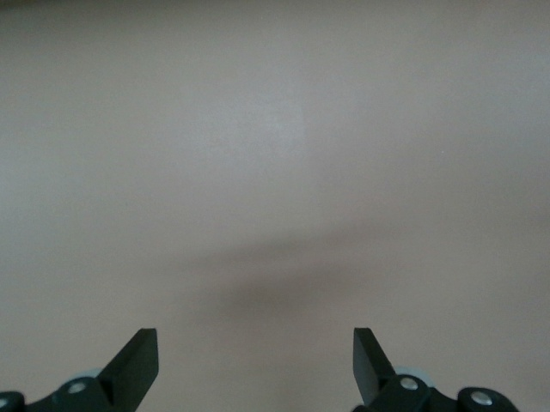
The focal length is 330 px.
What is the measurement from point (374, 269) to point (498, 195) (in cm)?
24.0

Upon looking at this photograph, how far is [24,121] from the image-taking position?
0.529 metres

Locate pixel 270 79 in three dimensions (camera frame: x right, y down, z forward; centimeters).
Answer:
(-1.2, -20.5, 52.2)

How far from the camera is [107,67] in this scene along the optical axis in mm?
521

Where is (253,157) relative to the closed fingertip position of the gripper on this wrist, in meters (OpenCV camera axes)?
(-0.028, -0.147, 0.374)

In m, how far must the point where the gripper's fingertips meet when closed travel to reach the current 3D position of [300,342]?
0.452

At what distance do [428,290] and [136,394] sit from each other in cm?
55.1

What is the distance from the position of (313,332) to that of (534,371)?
0.402 metres

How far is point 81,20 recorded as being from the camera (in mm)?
514

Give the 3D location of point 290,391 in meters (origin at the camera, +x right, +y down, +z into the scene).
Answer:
(0.023, 0.323, 0.586)

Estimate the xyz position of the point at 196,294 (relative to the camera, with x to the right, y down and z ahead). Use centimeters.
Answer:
(-13.9, 14.6, 57.0)

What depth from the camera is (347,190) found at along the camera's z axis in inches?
21.57

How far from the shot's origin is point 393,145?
0.539 meters

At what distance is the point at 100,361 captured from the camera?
1.908ft

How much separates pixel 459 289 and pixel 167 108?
0.577 metres

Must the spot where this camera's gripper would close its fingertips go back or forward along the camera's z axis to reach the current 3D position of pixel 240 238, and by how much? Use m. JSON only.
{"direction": "forward", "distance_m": 0.393}

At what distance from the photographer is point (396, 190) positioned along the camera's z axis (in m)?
0.550

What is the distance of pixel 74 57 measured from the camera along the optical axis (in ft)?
1.703

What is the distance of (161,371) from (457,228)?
0.569 metres

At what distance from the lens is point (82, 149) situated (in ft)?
1.759

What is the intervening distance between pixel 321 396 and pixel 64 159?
1.953 feet

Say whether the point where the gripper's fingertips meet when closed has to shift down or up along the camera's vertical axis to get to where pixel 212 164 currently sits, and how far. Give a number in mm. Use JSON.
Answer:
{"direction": "up", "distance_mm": 136}
